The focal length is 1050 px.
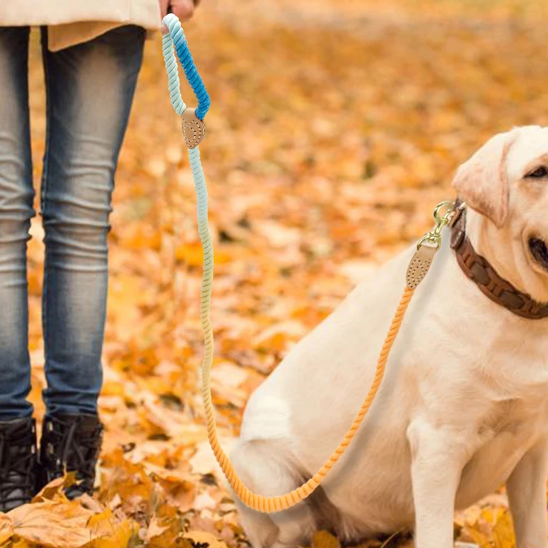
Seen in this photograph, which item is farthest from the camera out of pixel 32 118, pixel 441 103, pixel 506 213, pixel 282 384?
pixel 441 103

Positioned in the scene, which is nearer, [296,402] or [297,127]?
[296,402]

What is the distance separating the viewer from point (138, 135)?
8679 mm

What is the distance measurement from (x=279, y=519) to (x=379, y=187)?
5.13 m

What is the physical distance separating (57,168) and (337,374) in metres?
1.00

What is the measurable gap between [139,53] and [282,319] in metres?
2.47

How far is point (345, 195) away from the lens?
7787 millimetres

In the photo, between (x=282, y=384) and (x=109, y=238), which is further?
(x=109, y=238)

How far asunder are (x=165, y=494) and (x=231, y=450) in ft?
0.91

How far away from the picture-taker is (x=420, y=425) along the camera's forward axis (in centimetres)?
282

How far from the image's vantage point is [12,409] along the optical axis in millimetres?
3049

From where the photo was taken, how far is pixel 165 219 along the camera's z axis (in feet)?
15.4

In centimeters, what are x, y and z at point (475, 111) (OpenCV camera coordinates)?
(201, -161, 1051)

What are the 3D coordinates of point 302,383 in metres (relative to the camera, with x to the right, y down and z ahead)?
(0.09, 0.33, 3.16)

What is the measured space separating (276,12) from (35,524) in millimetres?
15674

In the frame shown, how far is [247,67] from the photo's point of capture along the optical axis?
11930mm

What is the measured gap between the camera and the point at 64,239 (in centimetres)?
307

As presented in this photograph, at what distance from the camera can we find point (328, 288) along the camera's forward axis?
5.90 metres

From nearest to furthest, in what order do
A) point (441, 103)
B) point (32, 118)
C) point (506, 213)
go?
point (506, 213), point (32, 118), point (441, 103)

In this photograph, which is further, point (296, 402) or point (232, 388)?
point (232, 388)

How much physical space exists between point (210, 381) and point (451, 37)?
11.5 metres

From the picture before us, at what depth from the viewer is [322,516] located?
3230mm

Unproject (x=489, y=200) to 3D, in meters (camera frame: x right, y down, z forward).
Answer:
(0.55, -0.19, 2.68)
